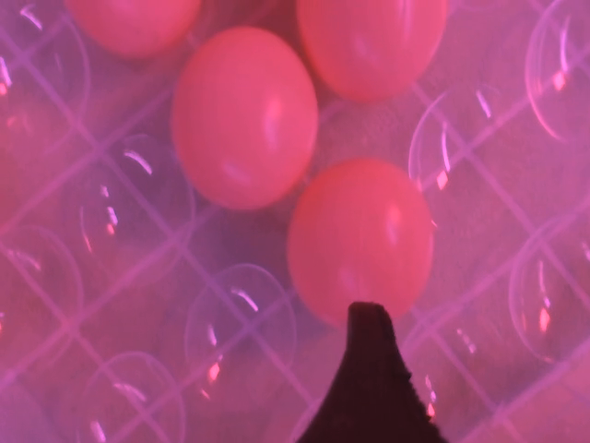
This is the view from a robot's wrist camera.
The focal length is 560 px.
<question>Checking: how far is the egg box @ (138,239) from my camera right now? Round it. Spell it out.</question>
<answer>twenty centimetres</answer>
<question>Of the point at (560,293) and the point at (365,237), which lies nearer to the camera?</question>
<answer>the point at (365,237)</answer>
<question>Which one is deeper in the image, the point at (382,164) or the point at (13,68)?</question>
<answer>the point at (13,68)</answer>
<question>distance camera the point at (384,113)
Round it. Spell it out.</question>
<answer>nineteen centimetres</answer>
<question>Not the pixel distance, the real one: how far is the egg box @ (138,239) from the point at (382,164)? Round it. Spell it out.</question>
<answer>nine centimetres</answer>
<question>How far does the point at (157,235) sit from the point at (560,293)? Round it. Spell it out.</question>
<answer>fourteen centimetres</answer>
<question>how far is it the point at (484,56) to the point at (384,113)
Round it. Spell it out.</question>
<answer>four centimetres</answer>
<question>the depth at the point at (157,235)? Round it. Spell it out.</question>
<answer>twenty centimetres</answer>
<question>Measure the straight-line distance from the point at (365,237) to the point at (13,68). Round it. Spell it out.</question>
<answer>fourteen centimetres</answer>
